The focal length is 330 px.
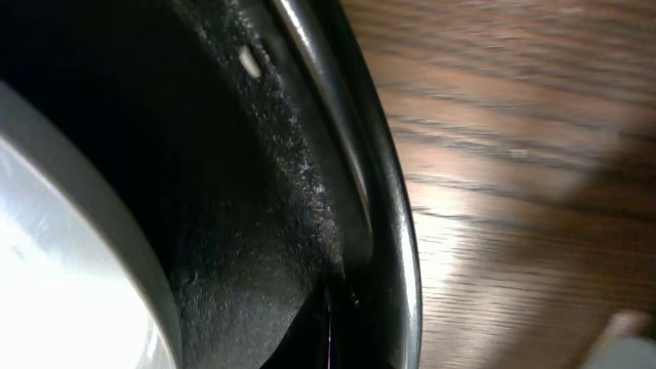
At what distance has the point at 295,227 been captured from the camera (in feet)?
0.294

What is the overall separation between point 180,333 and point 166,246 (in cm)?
3.6

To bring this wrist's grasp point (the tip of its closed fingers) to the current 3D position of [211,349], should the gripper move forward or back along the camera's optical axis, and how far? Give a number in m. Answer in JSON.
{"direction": "forward", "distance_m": 0.018}

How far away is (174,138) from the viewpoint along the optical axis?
0.268ft

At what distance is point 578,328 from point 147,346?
0.457 ft

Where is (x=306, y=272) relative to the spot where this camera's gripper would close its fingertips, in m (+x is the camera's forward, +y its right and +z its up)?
(0.001, -0.005, 0.009)

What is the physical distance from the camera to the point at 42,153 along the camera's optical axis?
8.2cm

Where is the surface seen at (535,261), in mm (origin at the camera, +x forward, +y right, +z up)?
(93, 59, -22)

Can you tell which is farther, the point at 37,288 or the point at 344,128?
the point at 37,288

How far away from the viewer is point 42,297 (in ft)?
0.329

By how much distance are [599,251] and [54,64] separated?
0.147 meters

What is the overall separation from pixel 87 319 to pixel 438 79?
0.402 ft

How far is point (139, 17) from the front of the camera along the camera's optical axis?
7.0 cm

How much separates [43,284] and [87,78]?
0.214ft

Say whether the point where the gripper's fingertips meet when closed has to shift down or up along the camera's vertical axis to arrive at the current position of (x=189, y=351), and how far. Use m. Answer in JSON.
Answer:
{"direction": "down", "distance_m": 0.022}

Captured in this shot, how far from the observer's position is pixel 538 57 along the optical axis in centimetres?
6.9

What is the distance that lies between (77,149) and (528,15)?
0.109 m

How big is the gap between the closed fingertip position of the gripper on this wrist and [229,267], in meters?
0.030

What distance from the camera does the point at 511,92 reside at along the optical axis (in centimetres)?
7.2

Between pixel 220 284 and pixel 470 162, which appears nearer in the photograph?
pixel 470 162

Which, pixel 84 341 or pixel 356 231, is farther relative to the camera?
pixel 84 341

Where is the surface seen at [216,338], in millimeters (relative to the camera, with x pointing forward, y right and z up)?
(111, -36, -52)

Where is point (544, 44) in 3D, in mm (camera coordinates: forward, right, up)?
(68, 45, 29)

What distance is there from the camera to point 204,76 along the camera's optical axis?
75mm

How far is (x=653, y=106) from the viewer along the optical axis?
0.074m
